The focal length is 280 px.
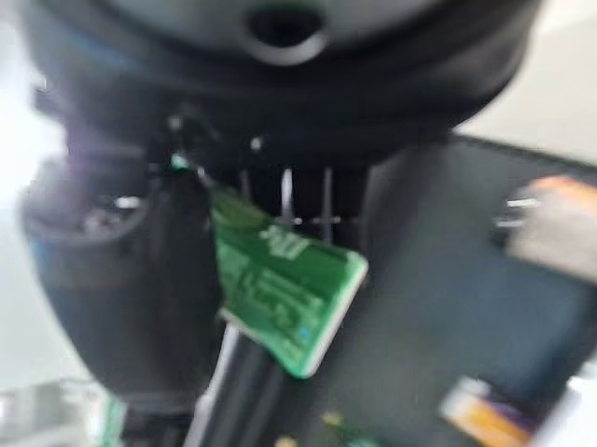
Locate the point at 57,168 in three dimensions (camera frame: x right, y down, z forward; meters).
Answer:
(-0.052, -0.014, 0.060)

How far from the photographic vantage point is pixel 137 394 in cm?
8.0

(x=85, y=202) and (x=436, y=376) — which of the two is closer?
(x=85, y=202)

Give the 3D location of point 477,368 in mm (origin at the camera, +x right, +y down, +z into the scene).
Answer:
(290, 220, 456)

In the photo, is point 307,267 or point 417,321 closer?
point 307,267

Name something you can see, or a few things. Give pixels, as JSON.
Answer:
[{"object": "green packet", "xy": [279, 297]}]

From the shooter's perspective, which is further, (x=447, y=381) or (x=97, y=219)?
(x=447, y=381)

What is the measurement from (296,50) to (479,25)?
1.10 inches

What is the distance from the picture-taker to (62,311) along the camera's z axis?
6.5cm

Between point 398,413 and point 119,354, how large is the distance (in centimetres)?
60.1

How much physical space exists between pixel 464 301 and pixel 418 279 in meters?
0.08

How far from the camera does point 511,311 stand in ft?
1.44

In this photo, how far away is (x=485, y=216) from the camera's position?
1.569 ft

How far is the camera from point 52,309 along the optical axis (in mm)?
65

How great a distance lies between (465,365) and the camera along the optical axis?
0.47 metres

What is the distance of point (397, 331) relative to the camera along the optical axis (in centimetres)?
55.6

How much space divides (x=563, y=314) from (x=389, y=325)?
26.9cm

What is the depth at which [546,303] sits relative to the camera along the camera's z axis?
41.1 cm
